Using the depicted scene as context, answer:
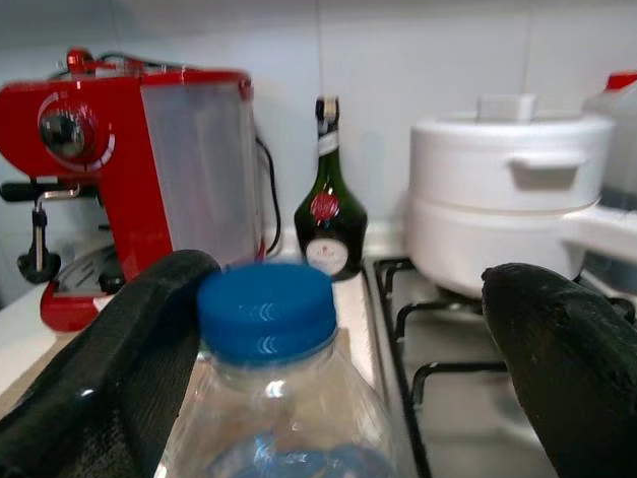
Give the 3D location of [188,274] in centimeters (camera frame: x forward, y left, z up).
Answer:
(8.3, 2.6, -0.7)

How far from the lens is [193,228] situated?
0.42 m

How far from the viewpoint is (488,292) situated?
0.321 feet

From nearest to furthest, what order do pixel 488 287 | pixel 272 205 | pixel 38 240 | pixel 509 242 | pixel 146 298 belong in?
pixel 146 298
pixel 488 287
pixel 509 242
pixel 38 240
pixel 272 205

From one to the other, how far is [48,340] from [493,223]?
482 mm

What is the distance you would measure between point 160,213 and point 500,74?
46.5cm

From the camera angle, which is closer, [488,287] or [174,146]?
[488,287]

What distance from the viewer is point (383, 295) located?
1.574ft

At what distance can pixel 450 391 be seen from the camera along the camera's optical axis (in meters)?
0.33

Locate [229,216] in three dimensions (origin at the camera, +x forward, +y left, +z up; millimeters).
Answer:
(446, 97, 25)

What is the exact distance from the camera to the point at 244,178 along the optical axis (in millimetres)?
469

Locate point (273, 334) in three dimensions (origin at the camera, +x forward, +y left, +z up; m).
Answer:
(0.079, 0.009, -0.018)

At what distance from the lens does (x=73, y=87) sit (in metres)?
0.37

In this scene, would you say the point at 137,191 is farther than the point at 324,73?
No

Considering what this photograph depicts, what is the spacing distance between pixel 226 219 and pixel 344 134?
0.745 feet

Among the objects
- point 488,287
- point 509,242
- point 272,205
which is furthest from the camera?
point 272,205

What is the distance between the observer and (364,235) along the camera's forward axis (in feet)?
1.77

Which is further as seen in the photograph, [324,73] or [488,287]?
[324,73]

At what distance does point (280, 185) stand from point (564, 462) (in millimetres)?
547

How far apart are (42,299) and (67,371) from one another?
0.49 metres

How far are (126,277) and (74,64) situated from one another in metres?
0.24

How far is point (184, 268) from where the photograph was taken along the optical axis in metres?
0.08

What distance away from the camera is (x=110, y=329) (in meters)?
0.07
